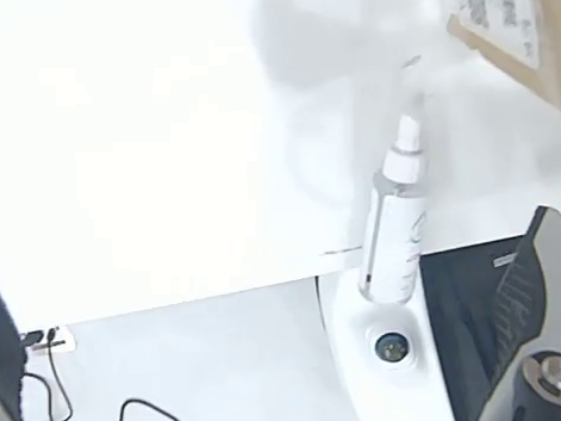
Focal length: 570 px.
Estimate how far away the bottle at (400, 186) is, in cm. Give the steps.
Physical size ~ 13.9 cm
Endpoints: (385, 303), (411, 106)
Size in the image = sqrt((411 - 385)**2 + (303 - 106)**2) = 199 px
Distance from the camera = focal length * physical size / size in the image = 570 * 13.9 / 199 = 39.8 cm
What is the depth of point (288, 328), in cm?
125.3
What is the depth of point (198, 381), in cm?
131.2
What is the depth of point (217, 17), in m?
0.354
